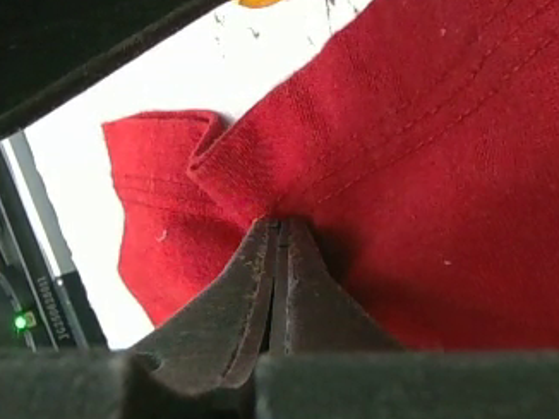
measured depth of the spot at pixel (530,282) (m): 0.101
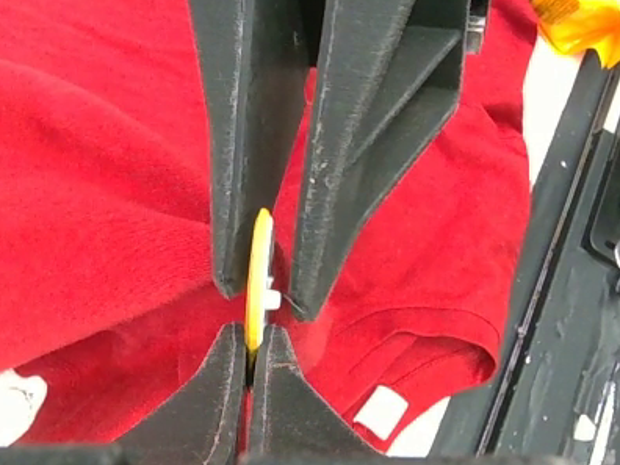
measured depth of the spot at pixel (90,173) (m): 0.342
